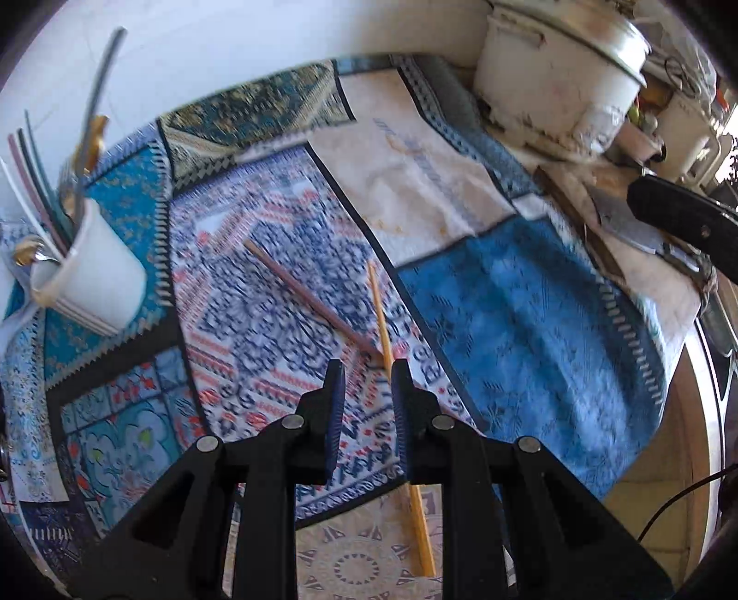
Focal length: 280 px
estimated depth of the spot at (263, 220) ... 23.2 centimetres
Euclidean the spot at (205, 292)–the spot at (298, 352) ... 9.4 centimetres
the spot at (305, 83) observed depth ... 28.1 centimetres
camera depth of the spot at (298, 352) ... 18.6 centimetres
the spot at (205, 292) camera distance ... 20.0 centimetres
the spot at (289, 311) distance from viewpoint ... 19.7 centimetres
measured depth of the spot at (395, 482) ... 15.3 centimetres
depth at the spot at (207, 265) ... 21.0 centimetres
